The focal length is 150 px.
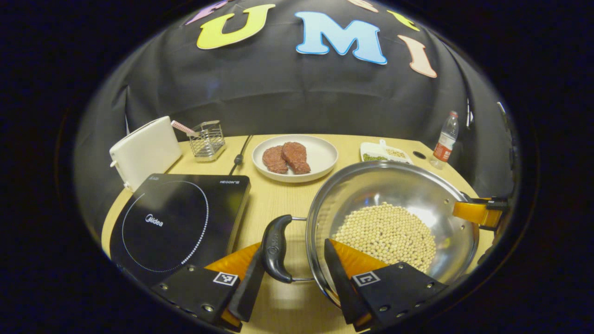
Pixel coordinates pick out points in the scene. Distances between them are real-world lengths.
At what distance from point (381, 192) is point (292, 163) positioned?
0.668ft

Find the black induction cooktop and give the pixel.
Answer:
[177,218]

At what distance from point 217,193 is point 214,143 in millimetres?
277

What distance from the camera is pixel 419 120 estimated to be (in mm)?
505

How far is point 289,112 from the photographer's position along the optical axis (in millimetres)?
532

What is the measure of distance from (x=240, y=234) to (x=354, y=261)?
0.596ft

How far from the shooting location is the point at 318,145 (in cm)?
43.1

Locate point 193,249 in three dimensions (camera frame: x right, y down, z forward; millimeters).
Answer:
(-122, 107, 118)

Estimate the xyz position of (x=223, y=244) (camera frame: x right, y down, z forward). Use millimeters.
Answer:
(-83, 97, 134)

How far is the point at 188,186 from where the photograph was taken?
0.676 ft

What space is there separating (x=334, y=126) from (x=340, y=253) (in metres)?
0.557

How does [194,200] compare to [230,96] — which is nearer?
[194,200]

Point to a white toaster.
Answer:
(144, 150)

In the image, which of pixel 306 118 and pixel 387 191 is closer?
pixel 387 191

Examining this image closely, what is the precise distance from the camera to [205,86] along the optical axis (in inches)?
16.20

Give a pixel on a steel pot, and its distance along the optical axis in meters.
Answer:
(395,186), 0.224 meters

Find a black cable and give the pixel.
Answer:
(239, 158)

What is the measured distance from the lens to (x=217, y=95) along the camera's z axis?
0.449 metres

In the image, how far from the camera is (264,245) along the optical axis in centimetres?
11.3

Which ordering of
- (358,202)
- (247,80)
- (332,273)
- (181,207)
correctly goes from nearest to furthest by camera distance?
(332,273), (181,207), (358,202), (247,80)

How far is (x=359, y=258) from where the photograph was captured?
0.092 metres

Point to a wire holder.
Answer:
[207, 138]
